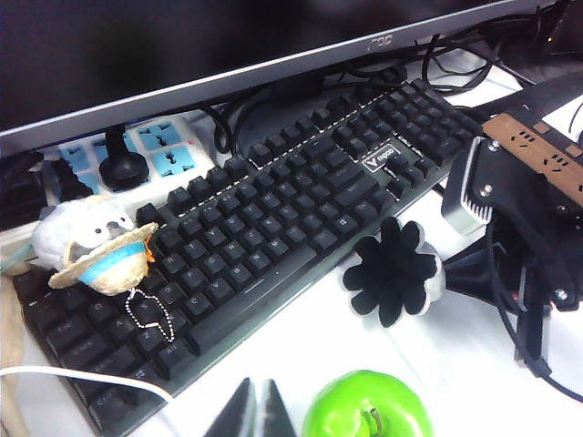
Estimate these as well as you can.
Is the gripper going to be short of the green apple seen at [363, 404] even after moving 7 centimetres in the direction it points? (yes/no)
yes
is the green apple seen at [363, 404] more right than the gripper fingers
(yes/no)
yes
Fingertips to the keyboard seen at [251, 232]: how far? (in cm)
~24.3 centimetres
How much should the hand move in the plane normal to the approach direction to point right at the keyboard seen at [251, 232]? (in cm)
left by 3.1 centimetres, then down by 9.2 centimetres
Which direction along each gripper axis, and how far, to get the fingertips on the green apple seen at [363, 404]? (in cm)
right by 4.4 centimetres, then down by 12.5 centimetres, then forward by 8.9 centimetres
